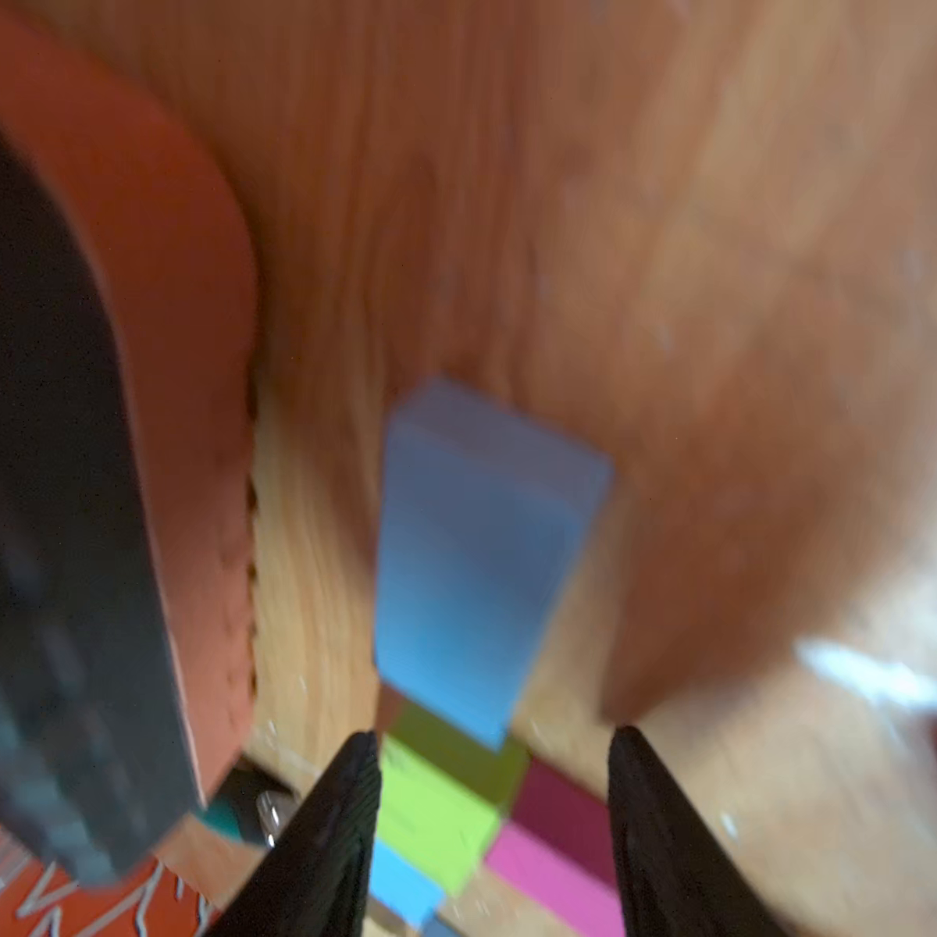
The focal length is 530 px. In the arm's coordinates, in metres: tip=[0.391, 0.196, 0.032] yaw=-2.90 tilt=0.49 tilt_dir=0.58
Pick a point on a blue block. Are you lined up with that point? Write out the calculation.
Blue block: at (496, 489)
Where the gripper would land: (540, 678)
Error right in the image ≈ -0.003 m
Error up in the image ≈ 0.055 m
Image right, in the arm's axes = (cos(yaw), sin(yaw)) = (cos(-2.90), sin(-2.90)) = (-0.971, -0.239)
Image up, in the arm's axes = (-sin(yaw), cos(yaw)) = (0.239, -0.971)
Move = error right × image right + error up × image up = -0.003 × (-0.971, -0.239) + 0.055 × (0.239, -0.971) = (0.016, -0.053) m
Goal = tip + move = (0.391, 0.196) + (0.016, -0.053) = (0.407, 0.143) m
Length of the move = √(0.016² + (-0.053)²) = 0.055 m
Lined up (within 0.02 m)? 0.055 ≥ 0.02, so no
